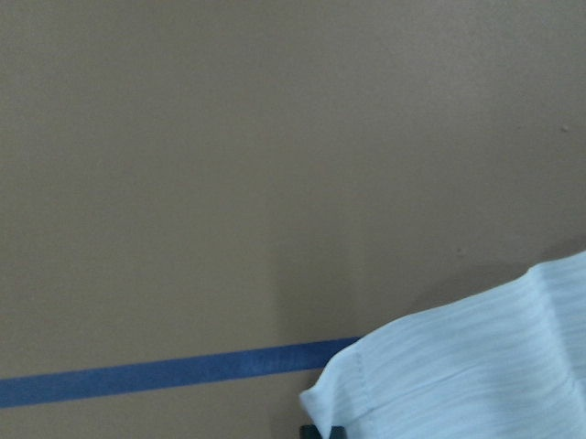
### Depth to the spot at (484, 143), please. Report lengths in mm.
180

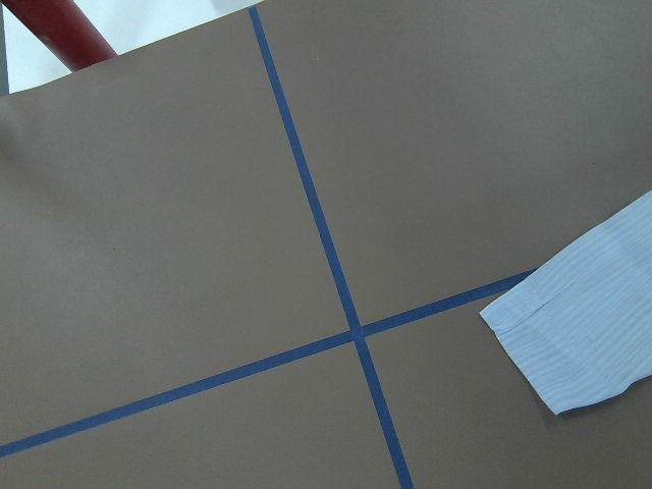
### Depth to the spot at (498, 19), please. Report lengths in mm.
500

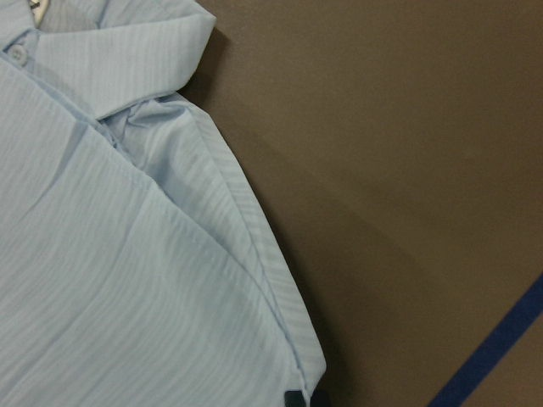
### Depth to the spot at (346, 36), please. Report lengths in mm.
184

